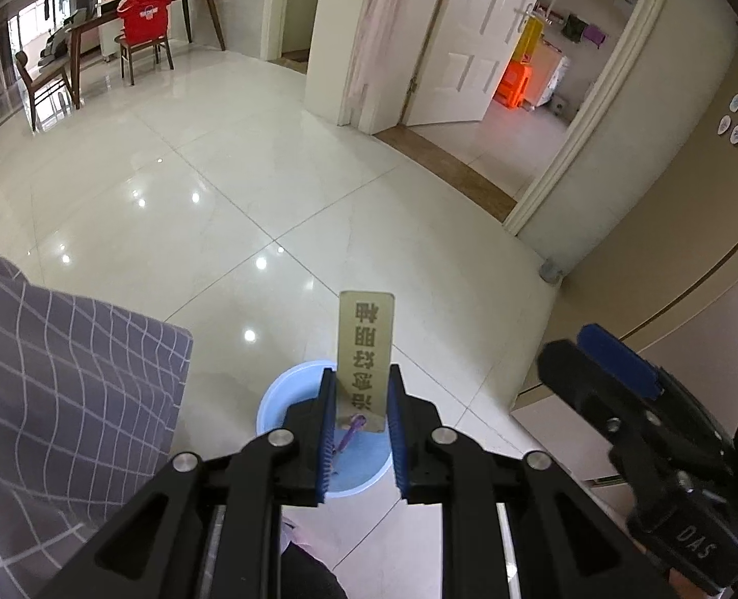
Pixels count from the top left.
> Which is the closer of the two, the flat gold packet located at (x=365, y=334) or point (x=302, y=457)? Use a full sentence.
Measured from the camera, the closer of the flat gold packet located at (x=365, y=334) and point (x=302, y=457) is point (x=302, y=457).
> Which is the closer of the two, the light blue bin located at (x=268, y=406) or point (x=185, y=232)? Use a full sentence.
Measured from the camera, the closer of the light blue bin located at (x=268, y=406) and point (x=185, y=232) is the light blue bin located at (x=268, y=406).
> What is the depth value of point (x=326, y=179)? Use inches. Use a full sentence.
Point (x=326, y=179) has a depth from the camera of 46.1 in.
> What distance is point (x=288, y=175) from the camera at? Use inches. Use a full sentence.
Relative to the camera, point (x=288, y=175) sits at a depth of 44.9 in.
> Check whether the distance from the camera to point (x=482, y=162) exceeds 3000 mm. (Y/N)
N.
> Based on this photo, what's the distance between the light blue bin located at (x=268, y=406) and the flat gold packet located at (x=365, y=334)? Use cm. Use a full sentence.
Between the light blue bin located at (x=268, y=406) and the flat gold packet located at (x=365, y=334), the distance is 43.7 cm.
